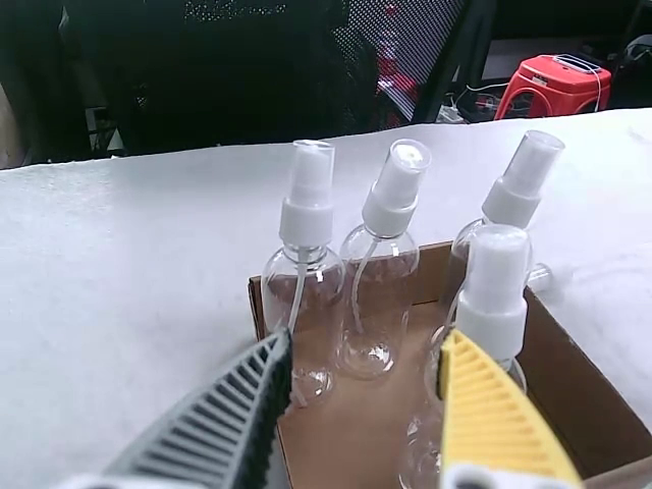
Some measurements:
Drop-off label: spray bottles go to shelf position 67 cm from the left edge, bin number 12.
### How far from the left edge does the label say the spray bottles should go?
67 cm

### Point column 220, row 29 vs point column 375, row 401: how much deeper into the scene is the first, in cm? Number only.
22.8

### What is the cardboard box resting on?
A white tabletop

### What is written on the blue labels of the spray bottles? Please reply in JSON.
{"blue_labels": false, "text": null, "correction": "The spray bottles are clear and have no blue labels."}

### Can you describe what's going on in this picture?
A gripper with one dark grey ribbed finger and one yellow finger reaches toward an open cardboard box holding clear spray bottles with white tops. The box sits on a white surface. Behind it are a dark mesh-backed chair and a red plastic stool.

